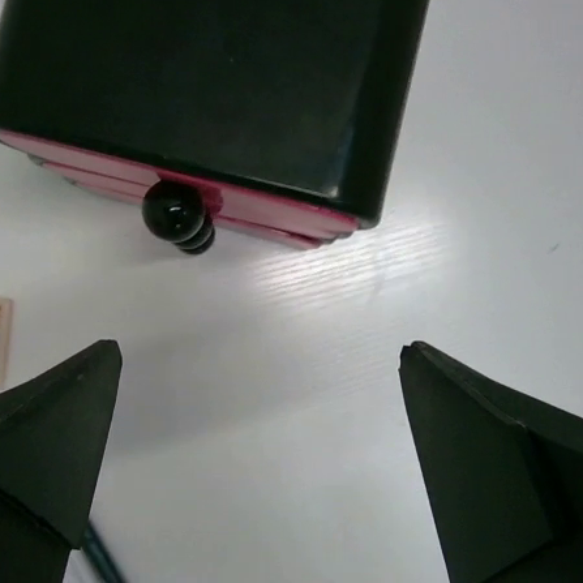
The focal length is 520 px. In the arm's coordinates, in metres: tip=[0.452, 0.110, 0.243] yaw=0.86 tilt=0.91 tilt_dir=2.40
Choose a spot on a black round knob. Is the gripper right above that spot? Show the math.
Black round knob: at (176, 217)
Where the gripper would land: (248, 320)
Error right in the picture ≈ -0.036 m
Error up in the picture ≈ 0.054 m
Picture right, in the arm's axes = (cos(yaw), sin(yaw)) = (cos(0.86), sin(0.86)) = (0.652, 0.758)
Picture up, in the arm's axes = (-sin(yaw), cos(yaw)) = (-0.758, 0.652)
Move = error right × picture right + error up × picture up = -0.036 × (0.652, 0.758) + 0.054 × (-0.758, 0.652) = (-0.064, 0.008) m
New position = tip + move = (0.452, 0.110) + (-0.064, 0.008) = (0.388, 0.118) m
Length of the move = √((-0.064)² + 0.008²) = 0.064 m
Lined up (within 0.02 m)? 0.064 ≥ 0.02, so no
